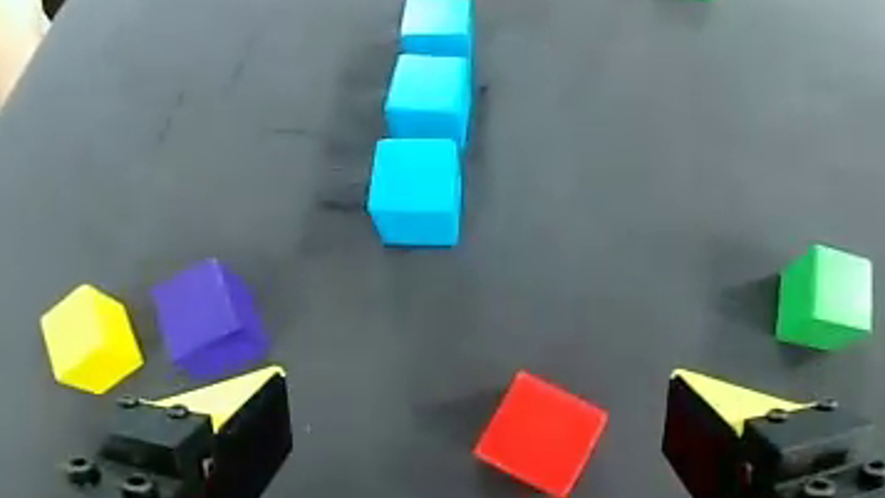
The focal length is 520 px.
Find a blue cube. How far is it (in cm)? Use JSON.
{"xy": [415, 187], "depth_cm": 18.3}
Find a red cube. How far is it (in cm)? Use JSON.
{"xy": [541, 434], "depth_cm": 14.1}
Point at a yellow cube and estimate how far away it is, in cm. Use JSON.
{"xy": [90, 338], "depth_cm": 15.3}
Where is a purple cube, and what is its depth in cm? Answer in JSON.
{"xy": [211, 330], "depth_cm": 15.8}
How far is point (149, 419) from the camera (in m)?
0.065
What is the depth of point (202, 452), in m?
0.064
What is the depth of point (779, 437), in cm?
6.3
